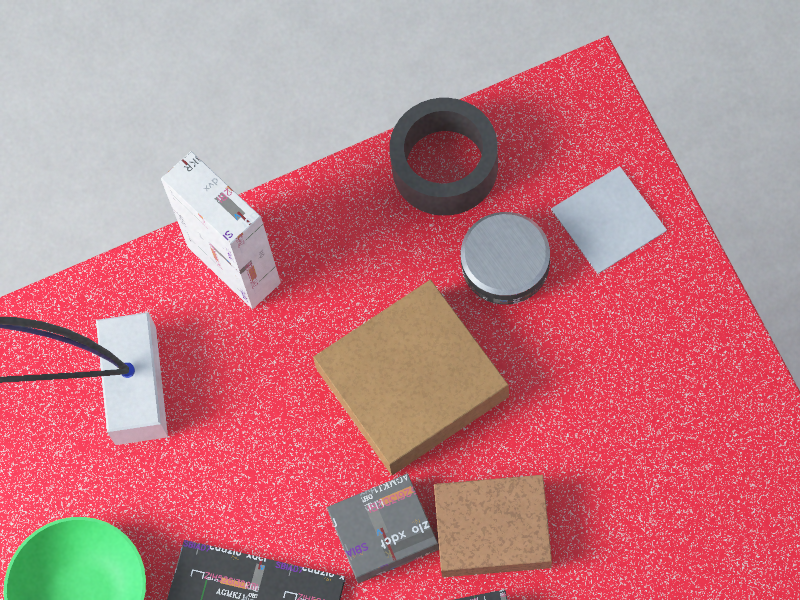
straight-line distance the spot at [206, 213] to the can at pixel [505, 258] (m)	0.30
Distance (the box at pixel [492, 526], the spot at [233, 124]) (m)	1.26
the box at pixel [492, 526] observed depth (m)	2.01
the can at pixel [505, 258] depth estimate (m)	2.09
